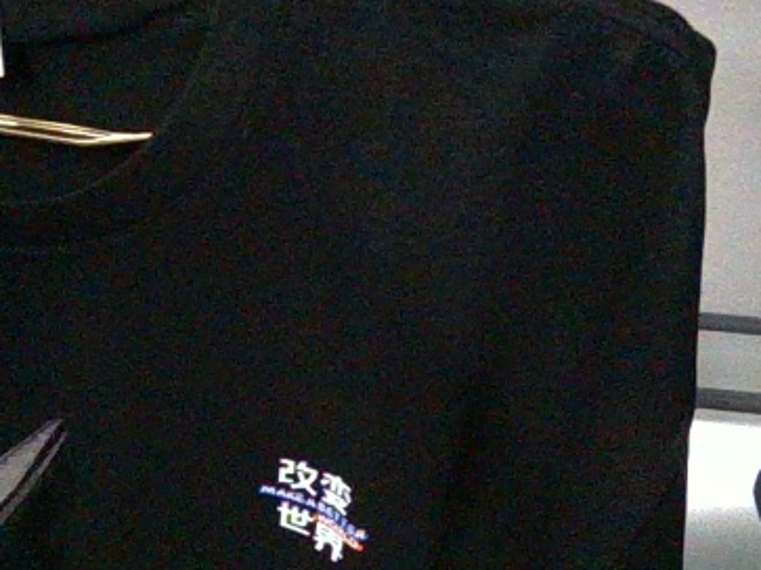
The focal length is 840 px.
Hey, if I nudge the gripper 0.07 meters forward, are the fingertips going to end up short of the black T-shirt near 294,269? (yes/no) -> yes
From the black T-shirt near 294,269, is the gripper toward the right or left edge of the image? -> right
